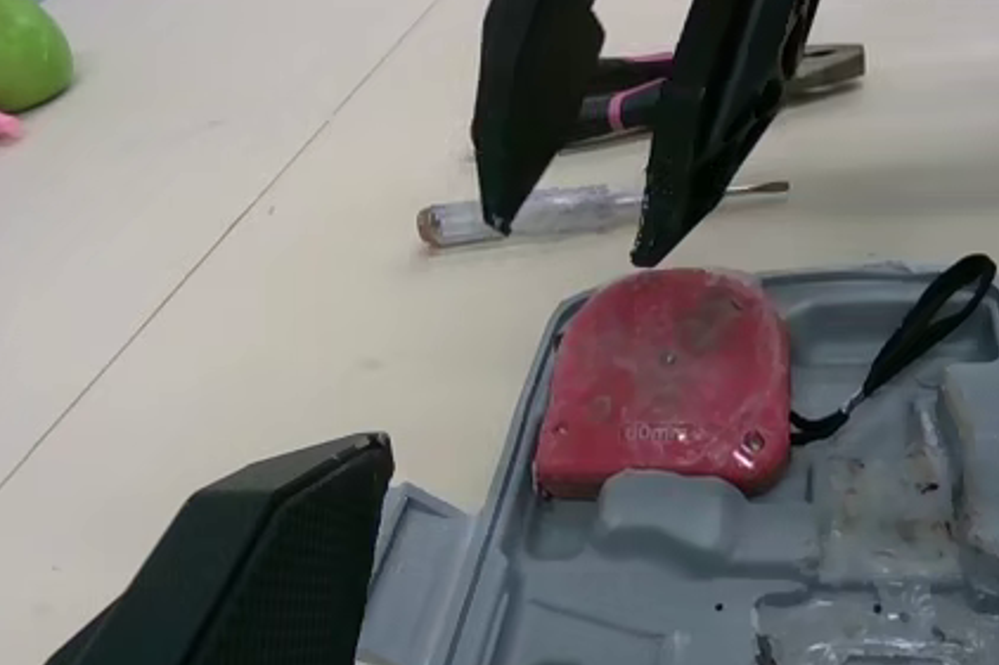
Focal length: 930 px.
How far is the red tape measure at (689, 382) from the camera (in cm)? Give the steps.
Actual size: about 5.9 cm
Opposite edges: (550, 382), (789, 382)
Apparent size = 789 - 550 = 239 px
Depth = focal length * actual size / apparent size = 930 * 5.9 / 239 = 23.0 cm
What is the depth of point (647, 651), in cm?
19.1
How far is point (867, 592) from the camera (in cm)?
19.0
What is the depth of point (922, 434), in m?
0.217
